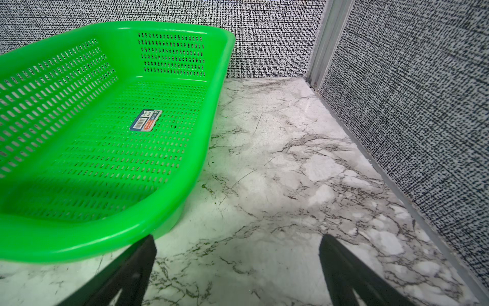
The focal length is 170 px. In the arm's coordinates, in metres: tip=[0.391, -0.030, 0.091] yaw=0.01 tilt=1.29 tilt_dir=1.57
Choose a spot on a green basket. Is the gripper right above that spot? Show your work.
Green basket: pixel (97, 182)
Spot straight below the gripper: (236, 282)
Offset right in the picture ≈ -0.167 m
Offset up in the picture ≈ 0.088 m
Picture right, in the arm's axes = (cos(yaw), sin(yaw)) = (cos(0.01), sin(0.01)) = (1.000, 0.010)
Picture up, in the arm's axes = (-sin(yaw), cos(yaw)) = (-0.010, 1.000)
Move = offset right × picture right + offset up × picture up = -0.167 × (1.000, 0.010) + 0.088 × (-0.010, 1.000) = (-0.168, 0.086) m
New position = tip + move = (0.391, -0.030) + (-0.168, 0.086) = (0.223, 0.056) m
Length of the move = √((-0.168)² + 0.086²) = 0.189 m
Lined up (within 0.02 m)? 0.189 ≥ 0.02, so no
